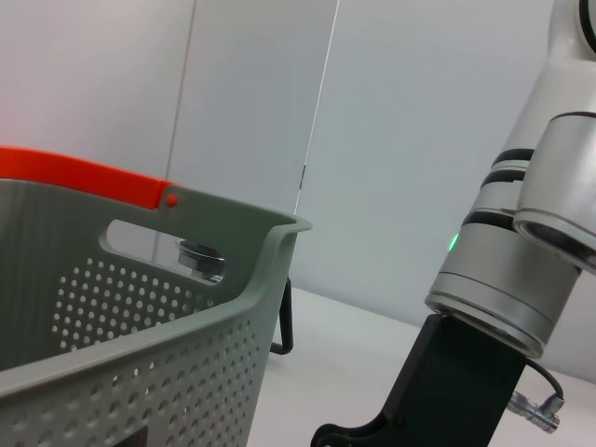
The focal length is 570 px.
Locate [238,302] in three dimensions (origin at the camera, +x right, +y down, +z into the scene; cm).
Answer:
(-2.6, 3.7, 27.8)

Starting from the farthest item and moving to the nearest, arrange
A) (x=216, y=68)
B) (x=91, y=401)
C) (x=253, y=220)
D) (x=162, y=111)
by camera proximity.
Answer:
(x=216, y=68) > (x=162, y=111) > (x=253, y=220) > (x=91, y=401)

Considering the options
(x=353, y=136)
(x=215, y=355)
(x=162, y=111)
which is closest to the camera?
(x=215, y=355)

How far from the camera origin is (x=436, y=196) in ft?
2.87

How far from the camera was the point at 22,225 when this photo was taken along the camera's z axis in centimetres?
43.4

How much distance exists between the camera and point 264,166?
98.6 centimetres

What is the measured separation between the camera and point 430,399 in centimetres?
31.9

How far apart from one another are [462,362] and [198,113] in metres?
0.57

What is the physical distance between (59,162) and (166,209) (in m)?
0.10

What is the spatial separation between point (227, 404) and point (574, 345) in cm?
66.0

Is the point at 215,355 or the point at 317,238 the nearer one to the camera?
the point at 215,355

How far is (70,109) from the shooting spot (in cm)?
49.3

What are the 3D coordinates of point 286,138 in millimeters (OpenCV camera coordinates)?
(-9, -153, 973)

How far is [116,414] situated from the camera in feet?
0.70

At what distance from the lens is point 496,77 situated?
830 mm

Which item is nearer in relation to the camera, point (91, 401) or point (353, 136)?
point (91, 401)

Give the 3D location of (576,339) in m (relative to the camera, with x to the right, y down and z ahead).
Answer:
(0.397, 0.157, 0.798)

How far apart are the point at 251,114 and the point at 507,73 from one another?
38.6 cm

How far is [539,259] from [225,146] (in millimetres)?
624

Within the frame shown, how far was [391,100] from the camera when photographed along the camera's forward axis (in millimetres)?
899

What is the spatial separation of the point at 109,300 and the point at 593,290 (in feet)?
2.15

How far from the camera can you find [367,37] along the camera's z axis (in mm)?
911

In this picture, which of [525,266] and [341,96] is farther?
[341,96]
